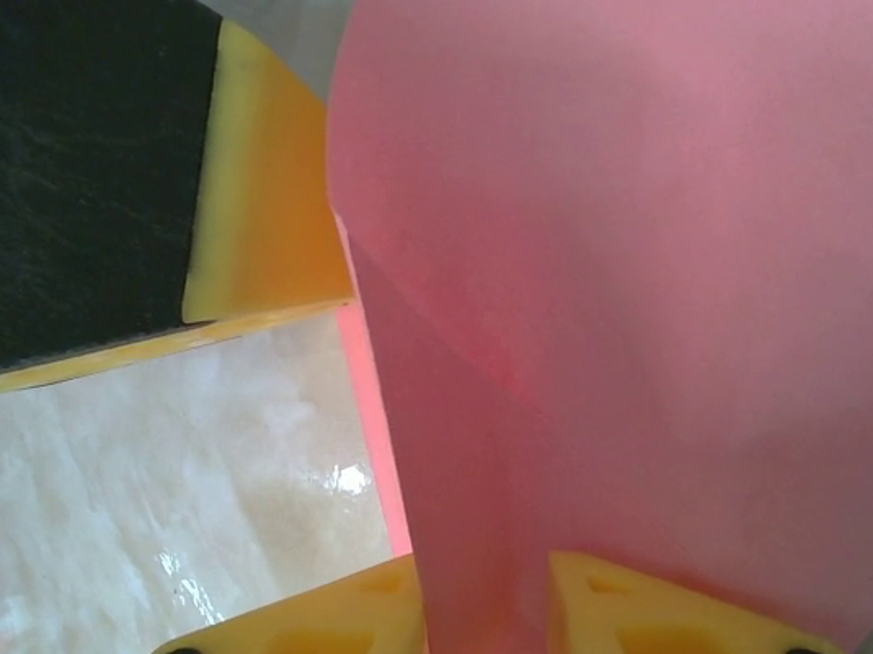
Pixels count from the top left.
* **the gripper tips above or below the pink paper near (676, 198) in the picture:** below
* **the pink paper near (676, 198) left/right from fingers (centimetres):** right by 2.2
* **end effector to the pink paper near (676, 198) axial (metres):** 0.009
